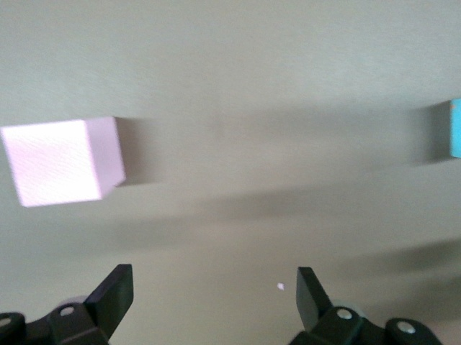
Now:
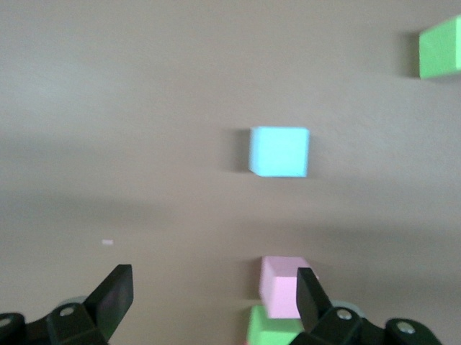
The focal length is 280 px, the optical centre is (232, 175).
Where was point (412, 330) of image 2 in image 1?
on the gripper
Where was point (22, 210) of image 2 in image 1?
[167, 272]
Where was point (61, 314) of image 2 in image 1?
on the gripper
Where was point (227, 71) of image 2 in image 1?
[407, 25]
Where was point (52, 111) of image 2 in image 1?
[180, 138]
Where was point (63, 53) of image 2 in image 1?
[180, 53]
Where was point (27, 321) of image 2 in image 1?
on the gripper
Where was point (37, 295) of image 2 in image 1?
out of view
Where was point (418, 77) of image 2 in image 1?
out of view
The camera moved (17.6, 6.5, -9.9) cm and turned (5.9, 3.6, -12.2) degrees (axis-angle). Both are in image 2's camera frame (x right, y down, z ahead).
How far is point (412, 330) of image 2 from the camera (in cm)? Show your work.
Same point in image 1: it moves with the camera, so can't triangulate
Depth by eye: about 9.3 cm
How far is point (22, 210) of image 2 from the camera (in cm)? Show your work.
Same point in image 1: (167, 272)
Lens distortion: small
Without the rotation = (167, 272) rotated by (-5.9, -3.6, 12.2) degrees = (122, 289)
Disparity in x = 122 - 22 = 100 px
Pixels from centre = 122 - 232 = -110 px
Depth = (focal length * move right - pixels from centre * move ahead) / disparity = (280 * 17.6 - (-110) * (-9.9)) / 100 = (4928 - 1089) / 100 = 3839 / 100 = 38.4 cm
